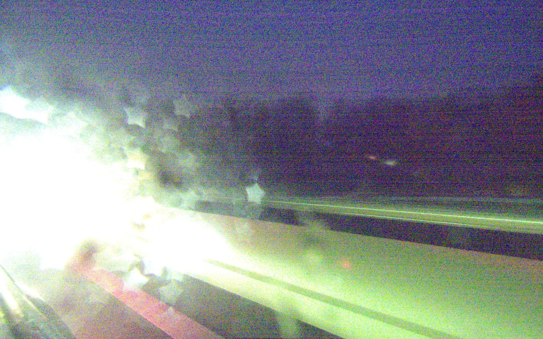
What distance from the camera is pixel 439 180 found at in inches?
1123

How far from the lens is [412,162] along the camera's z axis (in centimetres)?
3514

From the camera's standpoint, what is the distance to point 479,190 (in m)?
26.1

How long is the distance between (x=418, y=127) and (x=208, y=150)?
5328 cm

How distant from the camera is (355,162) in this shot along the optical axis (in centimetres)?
3708

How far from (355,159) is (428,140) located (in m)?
8.87

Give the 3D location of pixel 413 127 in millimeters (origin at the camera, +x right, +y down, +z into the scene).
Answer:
(18428, -5024, 35698)

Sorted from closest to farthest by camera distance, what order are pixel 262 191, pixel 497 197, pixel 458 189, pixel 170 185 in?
pixel 497 197 < pixel 458 189 < pixel 262 191 < pixel 170 185

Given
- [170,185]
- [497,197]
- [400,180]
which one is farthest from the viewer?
[170,185]

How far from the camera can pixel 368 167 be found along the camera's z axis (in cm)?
3625

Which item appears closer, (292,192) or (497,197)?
(497,197)

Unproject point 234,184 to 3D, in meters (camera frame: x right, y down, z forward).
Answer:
(-5.79, 2.80, 49.33)

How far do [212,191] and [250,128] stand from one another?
1754 centimetres

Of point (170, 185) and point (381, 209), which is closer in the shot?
point (381, 209)

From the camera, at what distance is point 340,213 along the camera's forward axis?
14.9m

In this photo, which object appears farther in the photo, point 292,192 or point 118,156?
point 118,156

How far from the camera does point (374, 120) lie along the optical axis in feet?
132

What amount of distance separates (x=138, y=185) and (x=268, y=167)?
3473 centimetres

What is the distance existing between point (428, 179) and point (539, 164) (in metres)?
9.33

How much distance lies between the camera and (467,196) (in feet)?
77.8

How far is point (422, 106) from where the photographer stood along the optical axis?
3625 cm

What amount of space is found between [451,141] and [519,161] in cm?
673

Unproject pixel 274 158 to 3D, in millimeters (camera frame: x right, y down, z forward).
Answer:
(1086, -1554, 45057)
